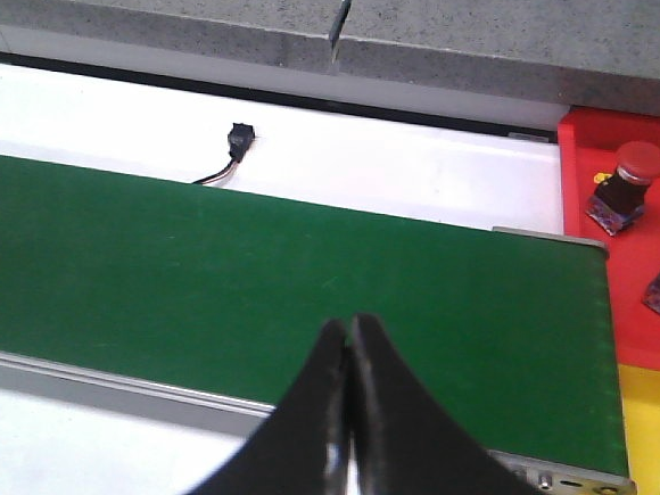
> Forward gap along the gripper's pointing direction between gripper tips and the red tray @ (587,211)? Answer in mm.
Around 358 millimeters to go.
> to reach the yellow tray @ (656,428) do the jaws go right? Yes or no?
yes
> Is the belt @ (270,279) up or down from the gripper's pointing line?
In the end effector's frame, pointing straight at the belt @ (270,279) requires the gripper to move down.
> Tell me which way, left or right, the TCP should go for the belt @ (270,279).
I'd say left.
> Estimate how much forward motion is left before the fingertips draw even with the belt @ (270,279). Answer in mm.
Roughly 230 millimeters ahead of the tips.
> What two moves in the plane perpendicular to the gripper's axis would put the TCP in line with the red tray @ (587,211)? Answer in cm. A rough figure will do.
It's 20 centimeters right and 10 centimeters down in the gripper's frame.
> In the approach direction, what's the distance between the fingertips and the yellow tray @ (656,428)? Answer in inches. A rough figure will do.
That'd be 8 inches.
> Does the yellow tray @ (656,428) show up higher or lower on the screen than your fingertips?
The yellow tray @ (656,428) is lower in the picture.
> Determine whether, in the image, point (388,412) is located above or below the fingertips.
In the image, point (388,412) is below the fingertips.
